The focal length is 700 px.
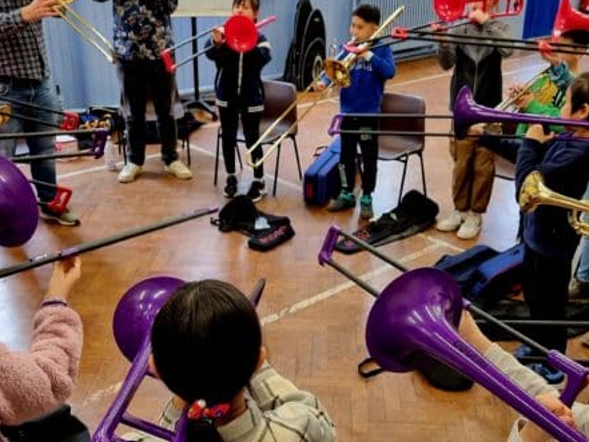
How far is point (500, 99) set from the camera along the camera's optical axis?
4666mm

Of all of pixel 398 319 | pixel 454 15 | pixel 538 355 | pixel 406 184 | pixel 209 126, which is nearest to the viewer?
pixel 398 319

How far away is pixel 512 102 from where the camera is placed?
3851mm

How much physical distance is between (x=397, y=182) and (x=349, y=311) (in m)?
2.03

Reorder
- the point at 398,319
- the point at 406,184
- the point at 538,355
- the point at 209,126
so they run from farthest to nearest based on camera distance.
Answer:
the point at 209,126 → the point at 406,184 → the point at 538,355 → the point at 398,319

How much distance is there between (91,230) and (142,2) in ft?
5.57

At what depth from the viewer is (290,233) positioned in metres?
4.66

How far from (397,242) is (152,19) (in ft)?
7.90

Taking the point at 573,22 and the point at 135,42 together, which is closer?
the point at 573,22

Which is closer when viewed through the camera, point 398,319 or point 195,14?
point 398,319

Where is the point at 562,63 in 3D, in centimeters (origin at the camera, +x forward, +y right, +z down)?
(377, 146, -86)

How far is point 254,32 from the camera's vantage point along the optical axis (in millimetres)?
4738

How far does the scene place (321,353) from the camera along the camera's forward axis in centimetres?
349

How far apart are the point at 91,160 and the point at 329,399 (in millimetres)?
3695

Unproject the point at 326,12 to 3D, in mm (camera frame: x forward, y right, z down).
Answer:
(8853, 409, -2613)

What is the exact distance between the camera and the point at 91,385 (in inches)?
127

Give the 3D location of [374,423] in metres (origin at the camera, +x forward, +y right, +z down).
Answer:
(3.00, 0.35, 0.88)

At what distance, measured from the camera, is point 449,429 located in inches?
117

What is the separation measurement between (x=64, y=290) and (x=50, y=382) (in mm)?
316

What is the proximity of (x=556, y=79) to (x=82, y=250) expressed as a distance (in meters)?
2.92

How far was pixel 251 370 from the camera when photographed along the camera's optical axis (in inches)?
51.3

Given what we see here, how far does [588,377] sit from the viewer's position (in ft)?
4.78

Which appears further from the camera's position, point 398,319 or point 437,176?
point 437,176
